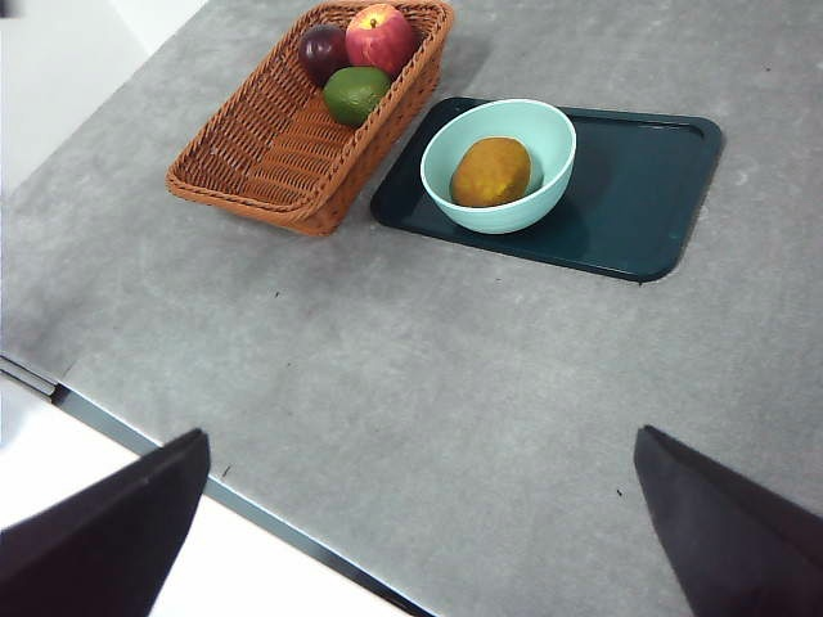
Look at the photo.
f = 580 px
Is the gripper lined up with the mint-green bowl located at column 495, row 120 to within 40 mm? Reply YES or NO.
NO

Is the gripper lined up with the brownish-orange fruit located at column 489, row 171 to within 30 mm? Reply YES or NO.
NO

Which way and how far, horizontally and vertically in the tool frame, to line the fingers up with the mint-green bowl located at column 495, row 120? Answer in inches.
2.4 in to the right, 1.7 in up

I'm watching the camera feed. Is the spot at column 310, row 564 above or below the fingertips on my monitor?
below

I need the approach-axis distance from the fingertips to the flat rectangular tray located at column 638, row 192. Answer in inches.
13.9 in

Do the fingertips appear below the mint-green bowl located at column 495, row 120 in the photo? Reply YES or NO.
YES

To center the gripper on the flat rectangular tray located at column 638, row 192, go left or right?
right

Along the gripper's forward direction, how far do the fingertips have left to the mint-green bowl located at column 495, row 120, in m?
0.404 m

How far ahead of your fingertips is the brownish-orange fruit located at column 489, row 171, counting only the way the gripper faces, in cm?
35.6 cm

